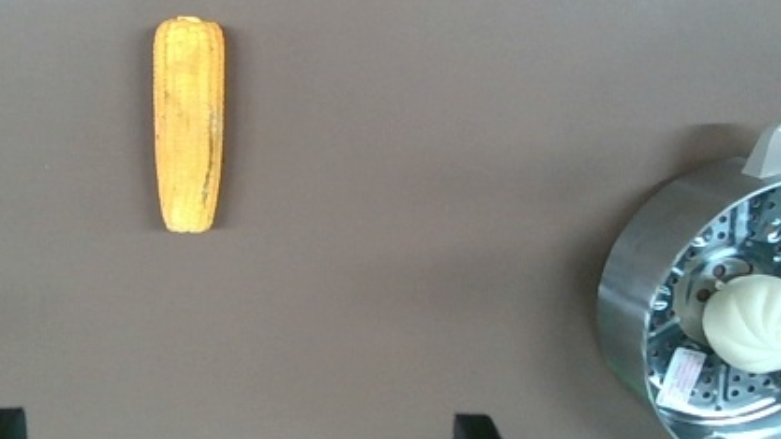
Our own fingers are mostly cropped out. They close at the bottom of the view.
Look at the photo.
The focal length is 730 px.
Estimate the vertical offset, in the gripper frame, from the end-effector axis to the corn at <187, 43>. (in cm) 10.5 cm up
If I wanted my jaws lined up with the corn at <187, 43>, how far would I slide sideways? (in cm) 5.9 cm left
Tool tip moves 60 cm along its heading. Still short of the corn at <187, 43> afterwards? nope
